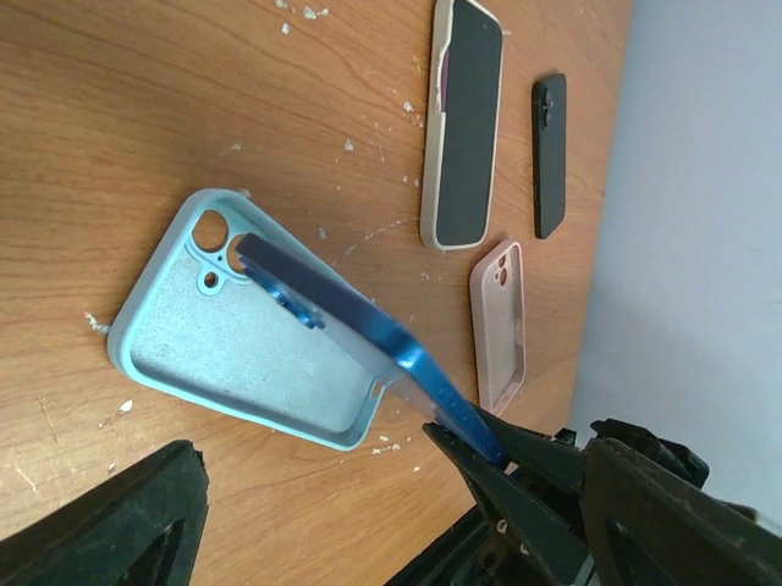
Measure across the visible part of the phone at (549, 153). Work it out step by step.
Actual size ≈ 14.6 cm
Edge pixels: (549, 76), (549, 235)
Size in the image = 235 − 76 = 159 px
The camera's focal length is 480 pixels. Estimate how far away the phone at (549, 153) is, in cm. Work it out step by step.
Depth = focal length × actual size / size in the image = 480 × 14.6 / 159 = 44.1 cm
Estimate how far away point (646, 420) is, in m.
0.68
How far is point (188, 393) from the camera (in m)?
0.18
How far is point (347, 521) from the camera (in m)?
0.29
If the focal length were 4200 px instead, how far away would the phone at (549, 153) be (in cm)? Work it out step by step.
Depth = focal length × actual size / size in the image = 4200 × 14.6 / 159 = 385.7 cm
